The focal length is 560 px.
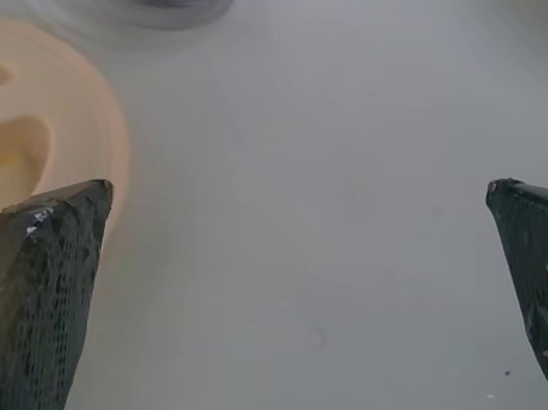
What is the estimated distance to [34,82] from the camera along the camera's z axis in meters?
0.174

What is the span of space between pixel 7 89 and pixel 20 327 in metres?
0.130

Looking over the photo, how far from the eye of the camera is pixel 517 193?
93 millimetres

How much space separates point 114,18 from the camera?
0.764 ft

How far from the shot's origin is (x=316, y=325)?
181 millimetres

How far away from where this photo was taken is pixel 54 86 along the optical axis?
175mm

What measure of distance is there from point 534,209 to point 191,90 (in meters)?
0.160

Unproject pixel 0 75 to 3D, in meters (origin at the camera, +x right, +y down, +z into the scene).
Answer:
(-0.090, -0.043, 0.176)

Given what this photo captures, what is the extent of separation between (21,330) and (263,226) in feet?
0.440

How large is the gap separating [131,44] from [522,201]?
0.182m

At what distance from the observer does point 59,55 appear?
18.6 centimetres

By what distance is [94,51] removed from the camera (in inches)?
8.67

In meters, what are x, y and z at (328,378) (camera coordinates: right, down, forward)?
(0.016, 0.052, 0.173)

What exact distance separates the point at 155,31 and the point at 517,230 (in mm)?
187

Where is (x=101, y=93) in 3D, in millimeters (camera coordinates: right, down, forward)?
(-58, -37, 181)

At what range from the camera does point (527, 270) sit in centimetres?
9.0

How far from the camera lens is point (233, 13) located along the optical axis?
0.824 ft

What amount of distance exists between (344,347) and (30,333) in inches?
5.06
